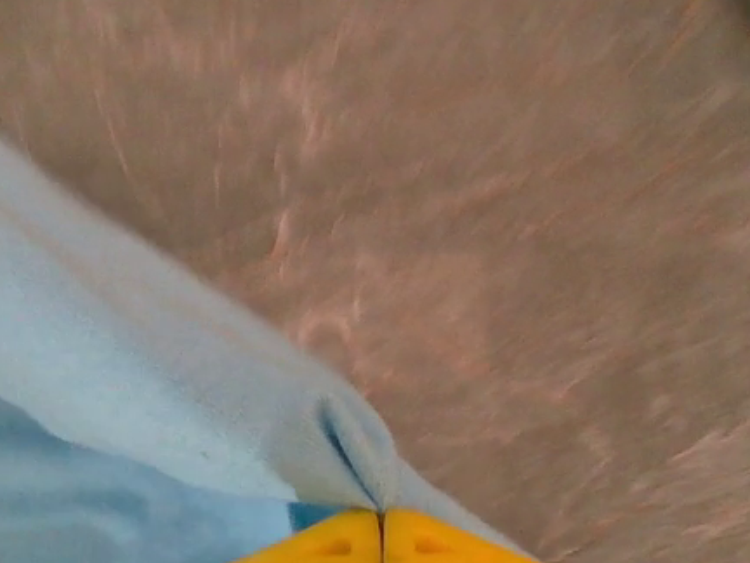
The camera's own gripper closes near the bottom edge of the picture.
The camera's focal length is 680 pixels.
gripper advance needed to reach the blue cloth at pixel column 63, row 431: 6.0 centimetres
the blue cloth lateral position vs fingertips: left by 7.6 centimetres
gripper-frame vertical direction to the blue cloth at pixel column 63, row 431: down
